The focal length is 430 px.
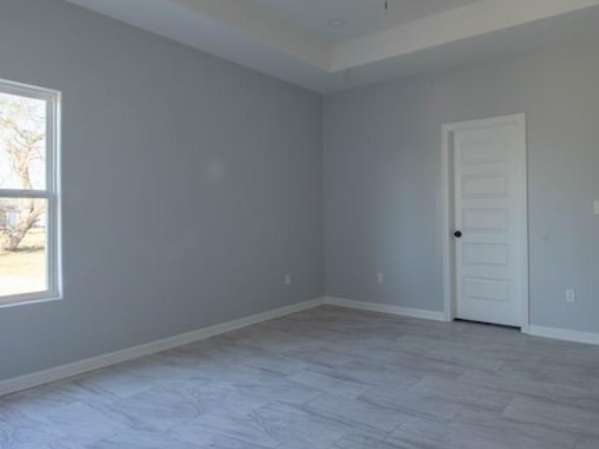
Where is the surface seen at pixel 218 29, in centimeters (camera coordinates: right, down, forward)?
(-70, -171, 386)

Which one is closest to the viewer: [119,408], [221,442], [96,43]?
[221,442]

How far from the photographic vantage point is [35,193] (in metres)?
3.42

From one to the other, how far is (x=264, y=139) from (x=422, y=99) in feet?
6.16

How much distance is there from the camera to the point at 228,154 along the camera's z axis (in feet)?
15.4

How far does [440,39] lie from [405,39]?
385 millimetres

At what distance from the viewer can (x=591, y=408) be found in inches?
101

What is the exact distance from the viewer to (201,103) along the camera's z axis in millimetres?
4427

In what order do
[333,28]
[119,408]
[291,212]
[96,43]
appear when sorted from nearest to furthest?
[119,408], [96,43], [333,28], [291,212]

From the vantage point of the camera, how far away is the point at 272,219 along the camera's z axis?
17.0 ft

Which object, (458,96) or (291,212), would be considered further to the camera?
(291,212)

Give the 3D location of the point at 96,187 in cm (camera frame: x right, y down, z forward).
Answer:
(-163, -30, 367)

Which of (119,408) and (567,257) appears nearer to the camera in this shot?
(119,408)

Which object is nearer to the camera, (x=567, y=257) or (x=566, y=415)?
(x=566, y=415)

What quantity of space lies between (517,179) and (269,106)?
2875 mm

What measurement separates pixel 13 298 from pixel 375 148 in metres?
3.86

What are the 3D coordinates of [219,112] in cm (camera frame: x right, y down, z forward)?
(-81, -117, 460)

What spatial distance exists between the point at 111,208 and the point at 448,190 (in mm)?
3351

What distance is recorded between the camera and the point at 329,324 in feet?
15.7

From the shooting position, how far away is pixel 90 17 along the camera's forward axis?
360cm

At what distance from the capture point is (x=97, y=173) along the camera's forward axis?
3678mm

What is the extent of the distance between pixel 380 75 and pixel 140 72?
8.43 ft

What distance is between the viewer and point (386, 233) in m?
5.22
